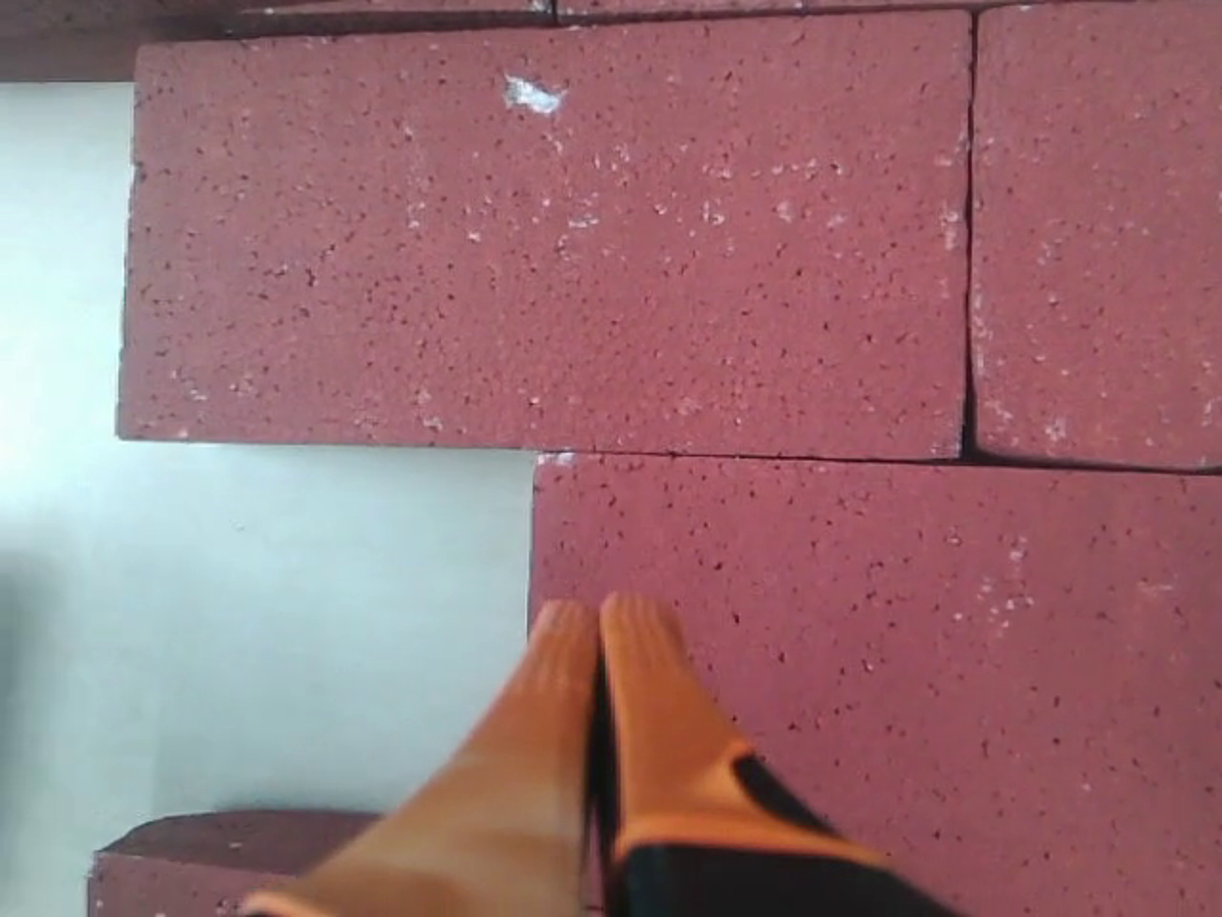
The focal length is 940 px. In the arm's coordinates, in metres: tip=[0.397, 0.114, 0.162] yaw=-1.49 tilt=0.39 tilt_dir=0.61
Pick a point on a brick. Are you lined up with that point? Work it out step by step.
Brick: pixel (673, 237)
Where the gripper would land: (699, 529)
Gap right in the image ~ -0.010 m
Gap up in the image ~ 0.078 m
Image right, in the arm's axes = (cos(yaw), sin(yaw)) = (cos(-1.49), sin(-1.49)) = (0.081, -0.997)
Image up, in the arm's axes = (-sin(yaw), cos(yaw)) = (0.997, 0.081)
Move = gap right * image right + gap up * image up = -0.010 * (0.081, -0.997) + 0.078 * (0.997, 0.081) = (0.077, 0.016) m
Goal = tip + move = (0.397, 0.114) + (0.077, 0.016) = (0.474, 0.130) m
Length of the move = sqrt(0.077**2 + 0.016**2) = 0.079 m
Lined up (within 0.02 m)? 0.079 >= 0.02, so no
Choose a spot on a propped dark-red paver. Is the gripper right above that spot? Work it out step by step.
Propped dark-red paver: pixel (1096, 230)
Where the gripper would land: (699, 529)
Gap right in the image ~ 0.097 m
Gap up in the image ~ 0.078 m
Image right, in the arm's axes = (cos(yaw), sin(yaw)) = (cos(-1.49), sin(-1.49)) = (0.081, -0.997)
Image up, in the arm's axes = (-sin(yaw), cos(yaw)) = (0.997, 0.081)
Move = gap right * image right + gap up * image up = 0.097 * (0.081, -0.997) + 0.078 * (0.997, 0.081) = (0.086, -0.090) m
Goal = tip + move = (0.397, 0.114) + (0.086, -0.090) = (0.483, 0.024) m
Length of the move = sqrt(0.086**2 + (-0.090)**2) = 0.124 m
Lined up (within 0.02 m)? 0.124 >= 0.02, so no
